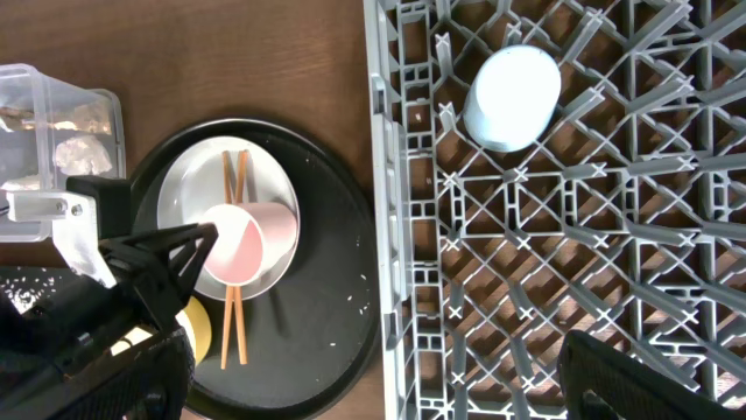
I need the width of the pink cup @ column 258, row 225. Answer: Approximately 7.8cm.
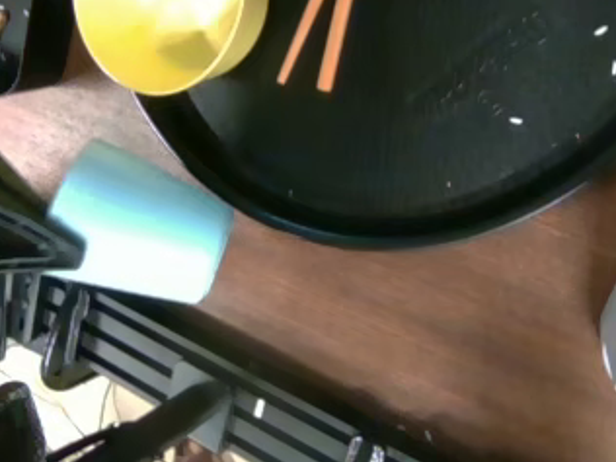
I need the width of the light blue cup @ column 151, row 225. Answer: Approximately 9.5cm.
